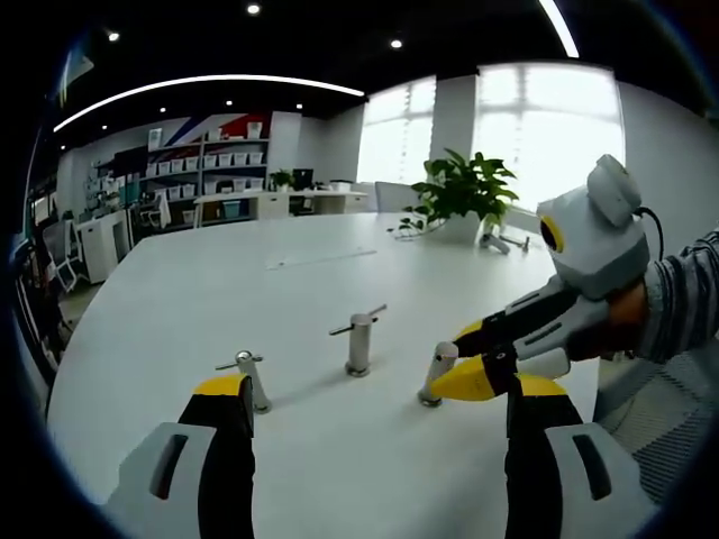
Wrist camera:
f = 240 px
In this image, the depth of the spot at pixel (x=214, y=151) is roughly 359.4cm.
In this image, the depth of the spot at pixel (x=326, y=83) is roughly 306.4cm.
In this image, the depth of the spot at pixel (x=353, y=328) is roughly 20.7cm.
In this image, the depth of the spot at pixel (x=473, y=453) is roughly 14.3cm.
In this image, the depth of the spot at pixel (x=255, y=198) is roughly 266.4cm.
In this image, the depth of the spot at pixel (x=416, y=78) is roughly 276.1cm.
